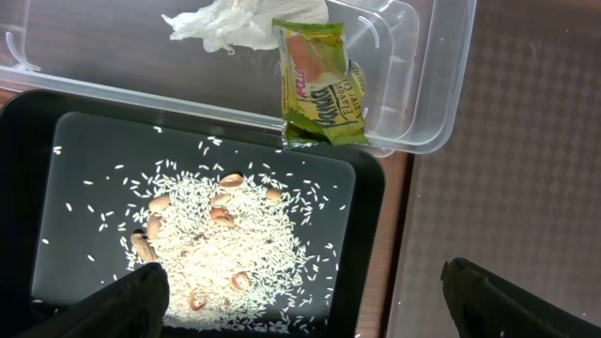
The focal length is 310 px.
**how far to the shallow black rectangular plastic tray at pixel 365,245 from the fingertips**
0.176 m

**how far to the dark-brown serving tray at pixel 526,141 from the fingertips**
0.323 m

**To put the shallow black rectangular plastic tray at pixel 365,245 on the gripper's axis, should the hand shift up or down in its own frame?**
down

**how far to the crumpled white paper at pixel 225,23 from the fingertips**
0.186 m

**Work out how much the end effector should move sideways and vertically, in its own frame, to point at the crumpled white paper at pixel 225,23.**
0.053 m left, 0.071 m up

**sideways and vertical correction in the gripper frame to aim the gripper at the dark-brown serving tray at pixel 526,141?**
0.231 m right, 0.039 m down

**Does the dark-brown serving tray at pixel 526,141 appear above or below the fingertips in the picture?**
above

